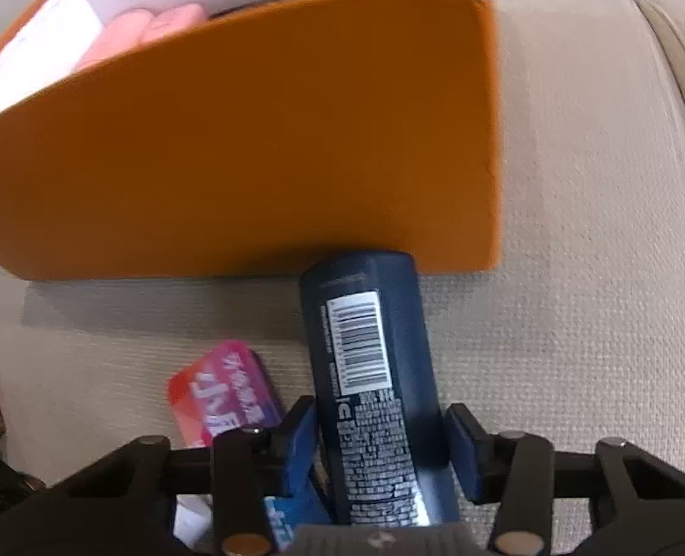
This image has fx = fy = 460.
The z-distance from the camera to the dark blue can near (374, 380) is 125 mm.
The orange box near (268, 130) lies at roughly 120 mm from the camera.
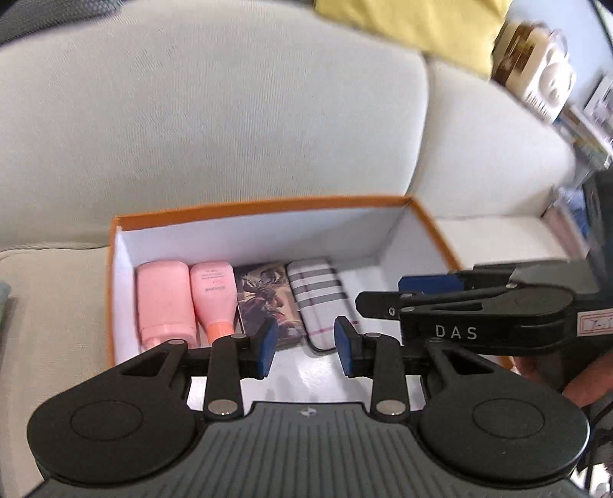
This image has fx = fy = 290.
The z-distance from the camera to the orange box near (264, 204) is 262 mm.
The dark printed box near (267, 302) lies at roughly 291 mm from the camera.
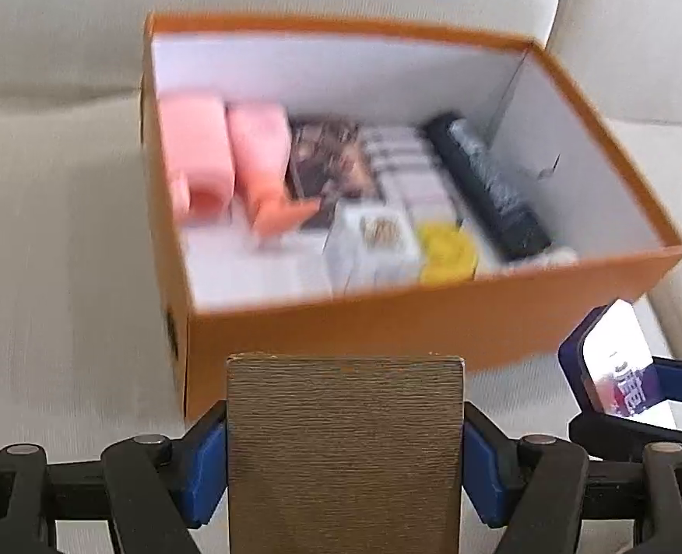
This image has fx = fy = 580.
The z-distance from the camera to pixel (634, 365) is 214 mm.
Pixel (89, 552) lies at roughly 250 mm from the camera.
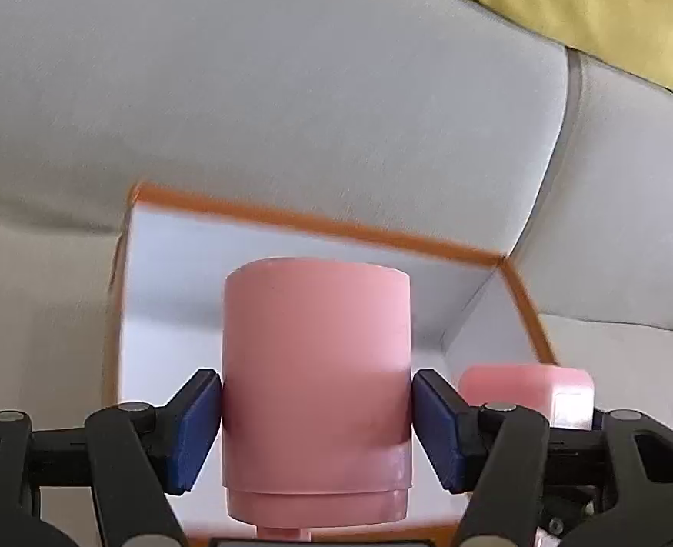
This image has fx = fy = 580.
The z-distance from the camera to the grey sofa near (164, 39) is 419 mm.
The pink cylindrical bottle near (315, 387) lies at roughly 122 mm from the camera.
